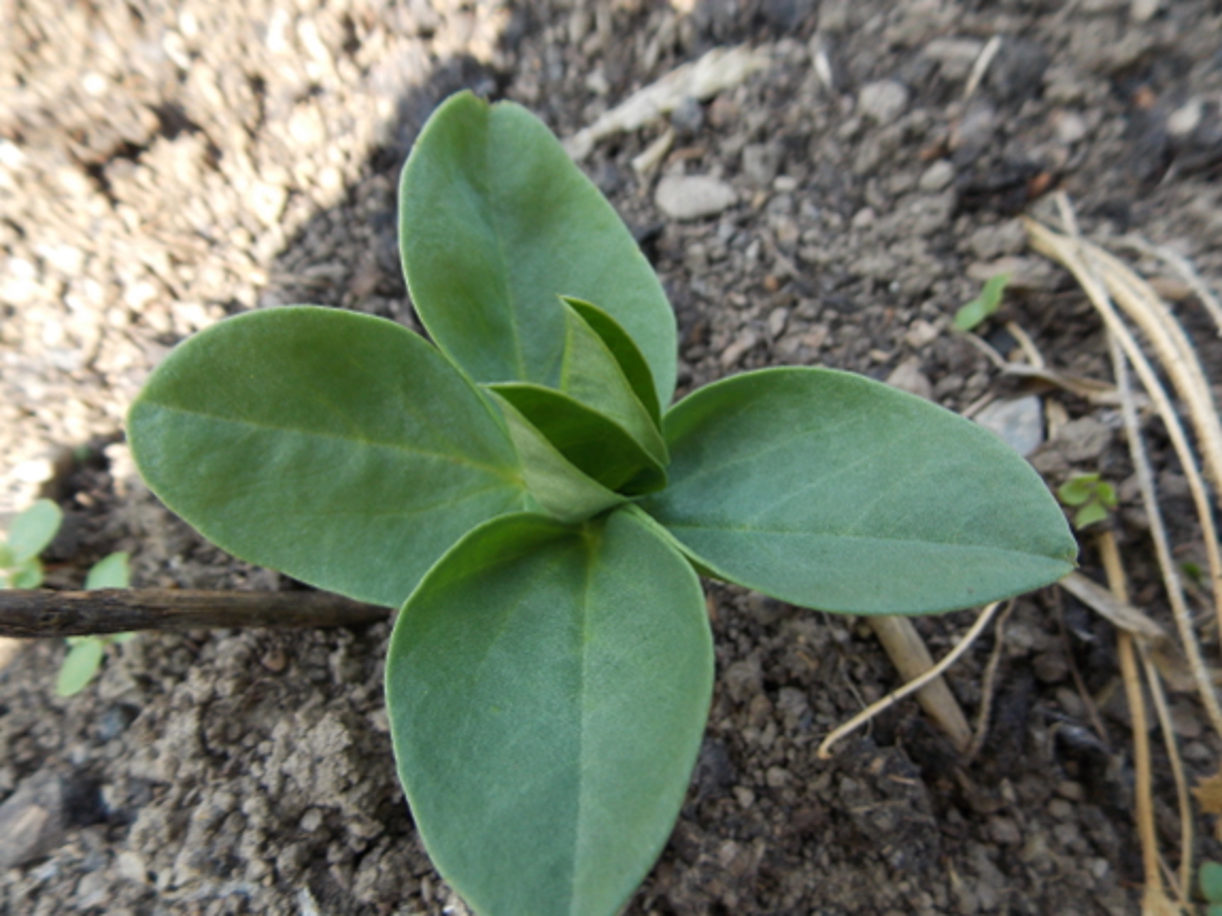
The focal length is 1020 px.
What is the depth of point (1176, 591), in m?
0.11
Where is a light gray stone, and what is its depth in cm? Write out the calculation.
Location: (693, 196)
Opposite edges: (655, 196), (736, 196)
Apparent size = 736 - 655 = 81 px
True size ~ 1.1 cm
Distance from the camera = focal length * true size / apparent size = 1020 * 1.1 / 81 = 13.9 cm
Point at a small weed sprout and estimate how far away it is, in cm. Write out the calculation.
Location: (92, 645)
Opposite edges: (71, 696), (120, 551)
Apparent size = sqrt((120 - 71)**2 + (696 - 551)**2) = 153 px
True size ~ 1.7 cm
Distance from the camera = focal length * true size / apparent size = 1020 * 1.7 / 153 = 11.3 cm
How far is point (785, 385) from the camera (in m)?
0.10
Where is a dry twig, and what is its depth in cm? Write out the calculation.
Location: (908, 687)
Opposite edges: (819, 755), (999, 602)
Apparent size = sqrt((999 - 819)**2 + (755 - 602)**2) = 236 px
True size ~ 2.7 cm
Distance from the camera = focal length * true size / apparent size = 1020 * 2.7 / 236 = 11.7 cm
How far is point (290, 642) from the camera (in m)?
0.12
